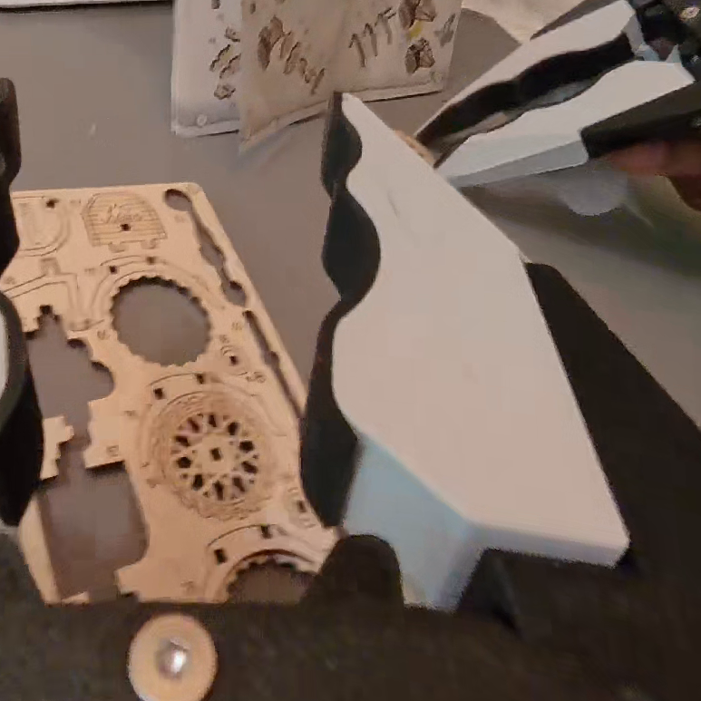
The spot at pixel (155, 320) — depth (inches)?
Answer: 8.8 in
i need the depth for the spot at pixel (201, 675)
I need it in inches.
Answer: 2.3 in
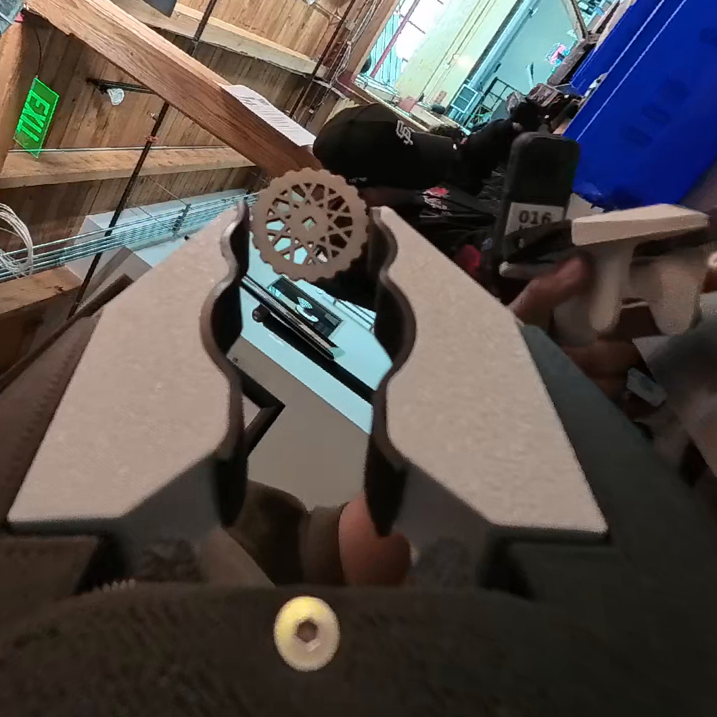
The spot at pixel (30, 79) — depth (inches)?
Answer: 90.2 in
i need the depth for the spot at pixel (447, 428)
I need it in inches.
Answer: 3.1 in
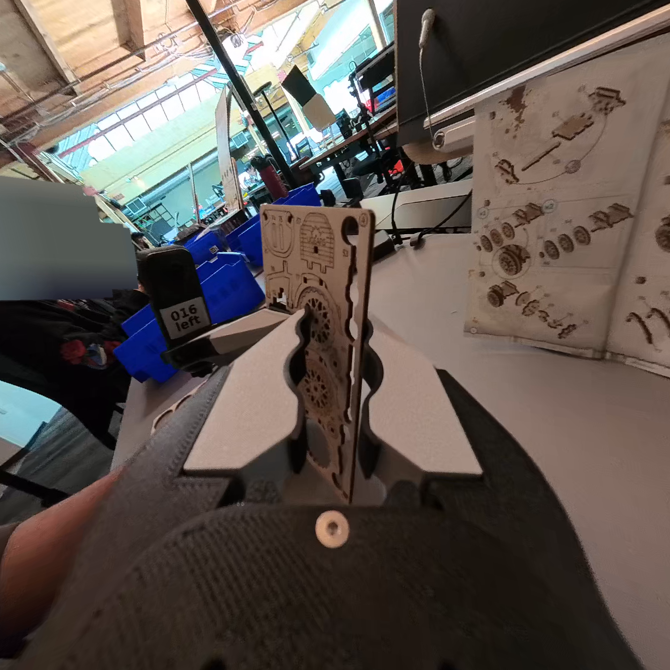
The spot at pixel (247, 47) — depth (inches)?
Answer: 188.5 in
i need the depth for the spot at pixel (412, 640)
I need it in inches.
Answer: 1.5 in
